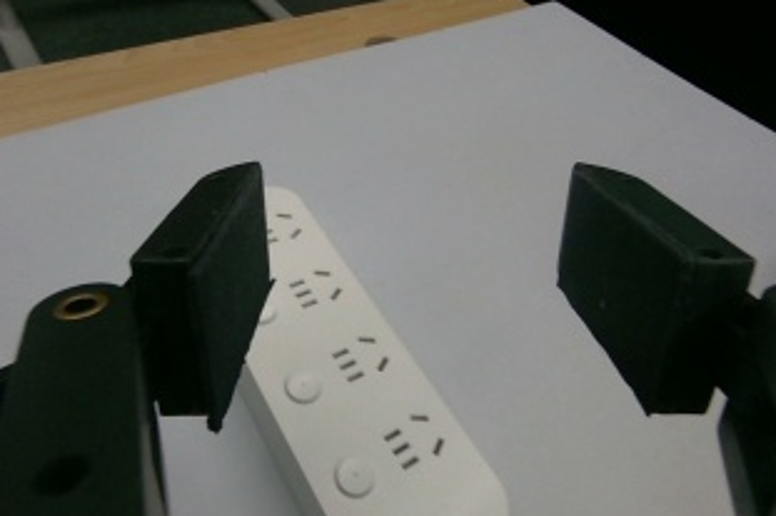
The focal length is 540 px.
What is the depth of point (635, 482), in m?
0.260
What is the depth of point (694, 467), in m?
0.272
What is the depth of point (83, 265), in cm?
28.1
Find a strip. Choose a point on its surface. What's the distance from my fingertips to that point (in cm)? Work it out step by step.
Where the fingertips would meet: pixel (403, 203), depth ~ 10.8 cm
Strip: pixel (350, 387), depth ~ 23.0 cm
Ahead = object depth - fingertip depth = 23.0 - 10.8 = 12.2 cm
Right of the fingertips ~ -1.7 cm
Down from the fingertips ~ 7.3 cm
Straight-line distance = sqrt(ahead**2 + right**2 + down**2) = sqrt(12.2**2 + (-1.7)**2 + 7.3**2) = 14.3 cm
